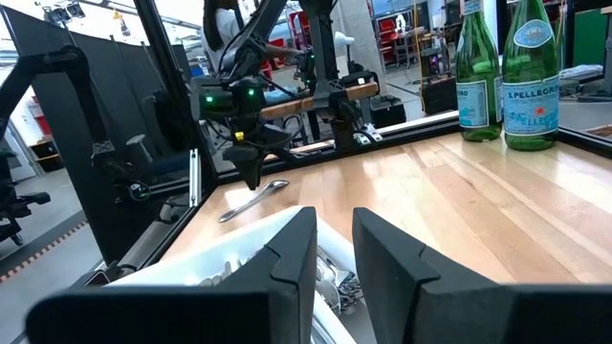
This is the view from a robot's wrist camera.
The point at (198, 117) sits 55.0 centimeters from the camera.
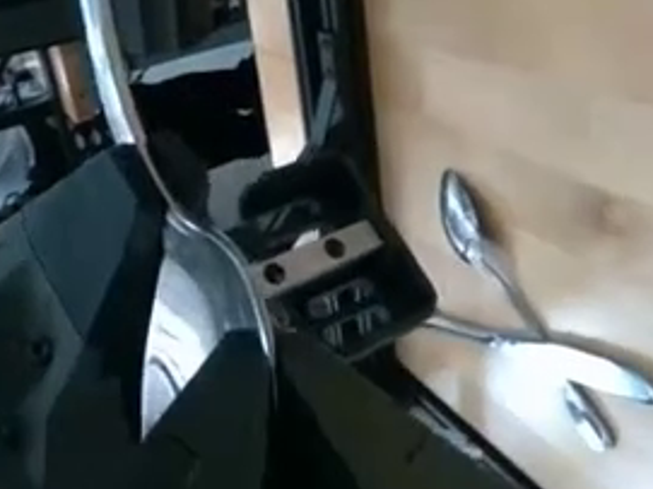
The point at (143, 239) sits 12.5 centimeters from the camera.
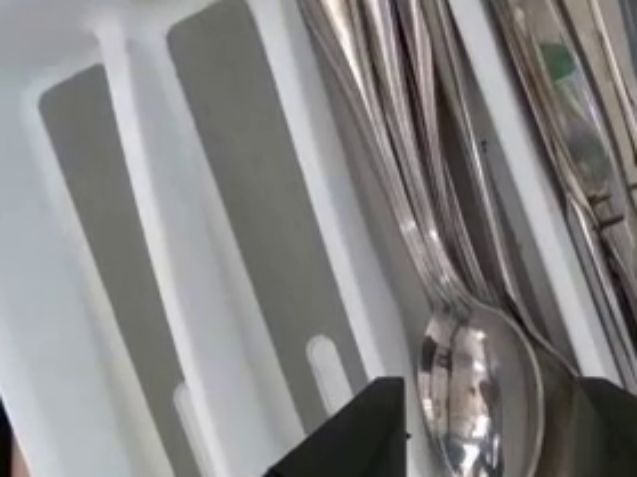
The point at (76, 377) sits 27.6 centimeters from the camera.
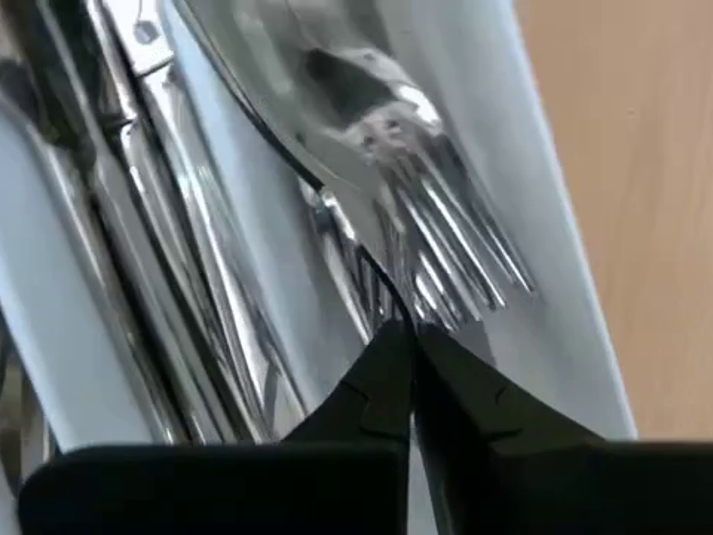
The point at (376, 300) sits 12.4 centimeters from the camera.
